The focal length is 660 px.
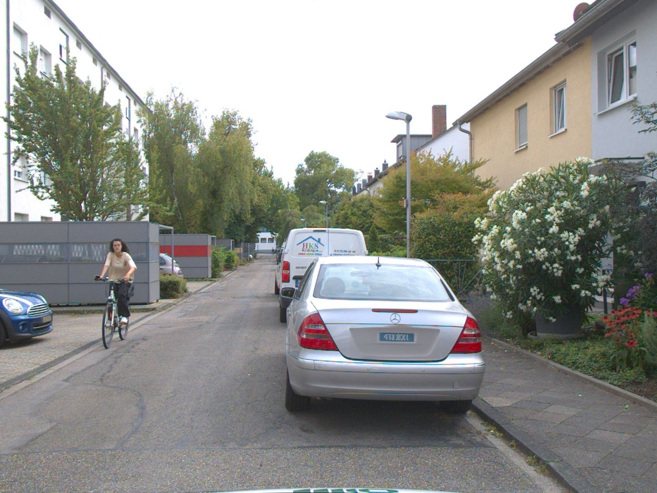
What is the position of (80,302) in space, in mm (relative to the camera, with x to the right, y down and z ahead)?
(-7008, 1494, 18560)

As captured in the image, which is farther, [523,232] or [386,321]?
[523,232]

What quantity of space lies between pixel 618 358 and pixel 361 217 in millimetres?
27865

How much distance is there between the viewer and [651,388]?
22.0 feet

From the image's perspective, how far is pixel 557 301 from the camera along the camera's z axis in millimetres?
9376

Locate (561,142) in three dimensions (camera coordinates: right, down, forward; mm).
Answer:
(5873, -2500, 16899)

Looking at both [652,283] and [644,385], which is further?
[652,283]

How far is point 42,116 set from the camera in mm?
22203

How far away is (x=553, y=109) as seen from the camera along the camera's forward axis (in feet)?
57.5

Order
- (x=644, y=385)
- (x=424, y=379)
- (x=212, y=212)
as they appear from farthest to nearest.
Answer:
(x=212, y=212) → (x=644, y=385) → (x=424, y=379)

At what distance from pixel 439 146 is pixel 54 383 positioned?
29320 millimetres

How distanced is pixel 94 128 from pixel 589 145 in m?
15.8

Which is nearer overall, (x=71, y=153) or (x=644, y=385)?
(x=644, y=385)

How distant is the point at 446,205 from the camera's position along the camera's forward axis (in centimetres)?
1819

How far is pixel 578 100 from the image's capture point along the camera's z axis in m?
15.9

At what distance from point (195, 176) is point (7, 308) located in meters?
36.7

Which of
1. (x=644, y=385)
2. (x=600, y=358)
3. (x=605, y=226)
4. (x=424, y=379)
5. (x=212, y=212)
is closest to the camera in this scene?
(x=424, y=379)

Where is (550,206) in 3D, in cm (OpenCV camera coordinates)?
(324, -56, 981)

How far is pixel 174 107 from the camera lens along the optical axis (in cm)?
4799

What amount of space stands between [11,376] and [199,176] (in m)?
41.0

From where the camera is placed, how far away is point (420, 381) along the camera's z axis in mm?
5430

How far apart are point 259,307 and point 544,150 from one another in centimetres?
862

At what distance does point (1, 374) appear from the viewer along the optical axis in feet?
28.1
